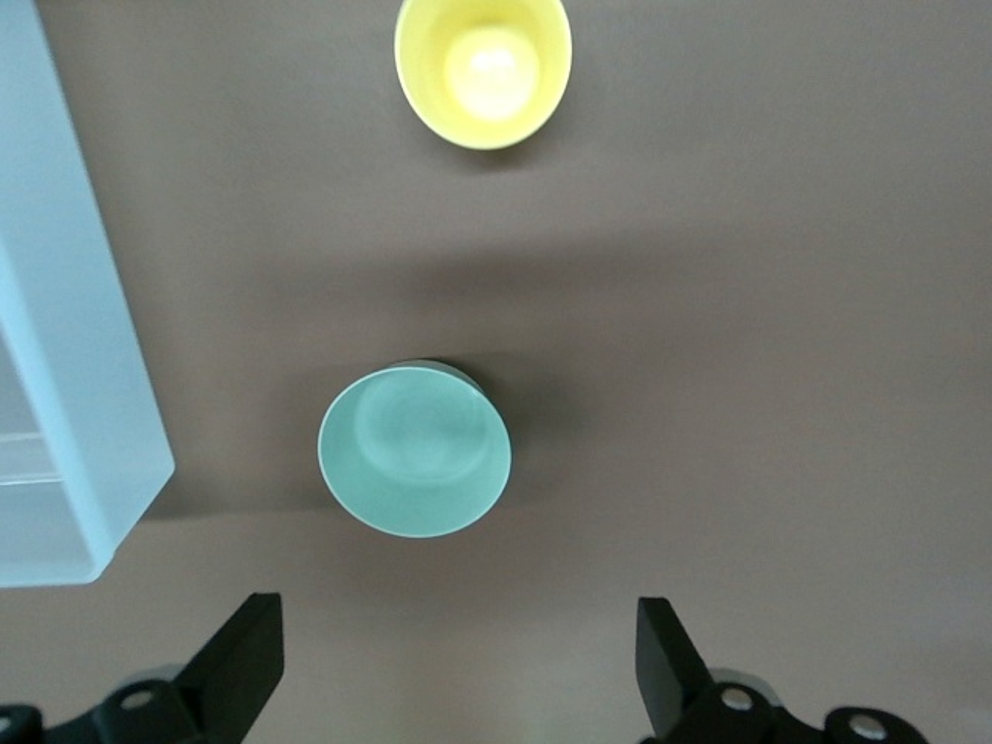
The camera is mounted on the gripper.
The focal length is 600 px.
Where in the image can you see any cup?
(x=482, y=70)
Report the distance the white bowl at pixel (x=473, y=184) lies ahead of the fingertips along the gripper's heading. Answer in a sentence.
There isn't a white bowl in this view.
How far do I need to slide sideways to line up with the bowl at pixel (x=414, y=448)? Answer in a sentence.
To be in line with the bowl at pixel (x=414, y=448), the fingertips should slide 5.1 cm left.
